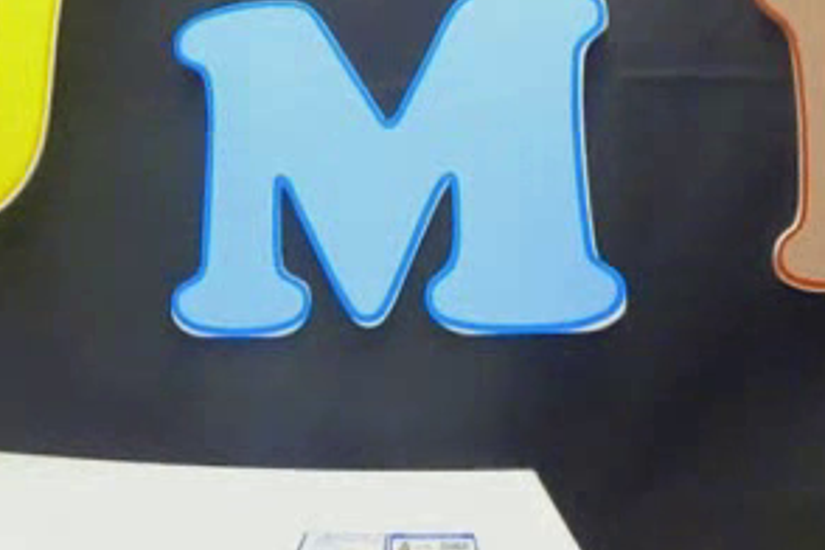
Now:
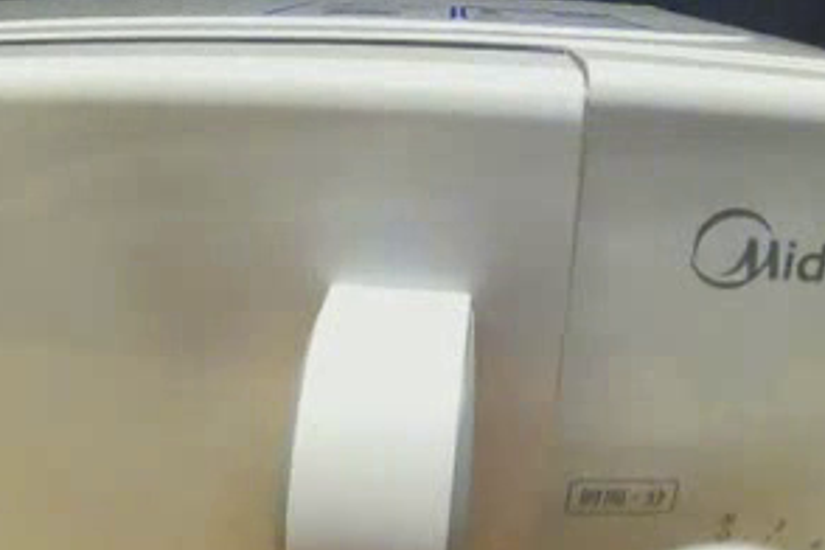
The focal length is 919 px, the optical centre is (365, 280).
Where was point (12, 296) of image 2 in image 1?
out of view
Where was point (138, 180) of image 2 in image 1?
out of view
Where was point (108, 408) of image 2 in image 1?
out of view
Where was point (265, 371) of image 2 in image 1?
out of view
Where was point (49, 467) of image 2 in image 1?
out of view
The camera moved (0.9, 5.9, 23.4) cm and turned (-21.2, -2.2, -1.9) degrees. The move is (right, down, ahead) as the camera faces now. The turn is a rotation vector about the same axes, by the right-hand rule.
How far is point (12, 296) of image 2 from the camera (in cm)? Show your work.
In image 1: out of view, so can't triangulate
Depth by eye: about 12.3 cm
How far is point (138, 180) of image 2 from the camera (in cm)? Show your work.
In image 1: out of view, so can't triangulate
Depth by eye: about 11.5 cm
